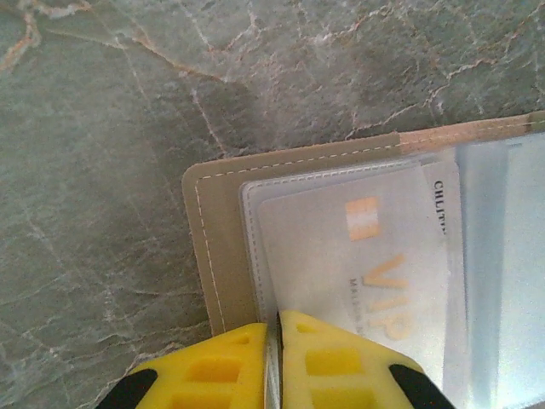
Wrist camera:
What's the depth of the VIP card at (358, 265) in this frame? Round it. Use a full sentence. In camera coordinates, the VIP card at (358, 265) has a depth of 9 cm.
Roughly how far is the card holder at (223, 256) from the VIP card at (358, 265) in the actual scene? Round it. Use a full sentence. The estimated distance from the VIP card at (358, 265) to the card holder at (223, 256) is 4 cm.
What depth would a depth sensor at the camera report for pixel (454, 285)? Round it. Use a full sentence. From the lens, pixel (454, 285) is about 10 cm away.
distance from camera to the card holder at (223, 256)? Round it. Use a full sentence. The card holder at (223, 256) has a depth from the camera of 9 cm.
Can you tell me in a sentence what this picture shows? Yellow gripper fingers are reaching over an open tan holder with clear sleeves and cards inside, lying on a grey-green marbled surface.
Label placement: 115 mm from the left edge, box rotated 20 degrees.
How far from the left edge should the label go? 115 mm
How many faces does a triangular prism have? A triangular prism has five faces.
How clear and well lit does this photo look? It is fairly evenly lit but a little soft and grainy, with a hazy look over the clear sleeves.
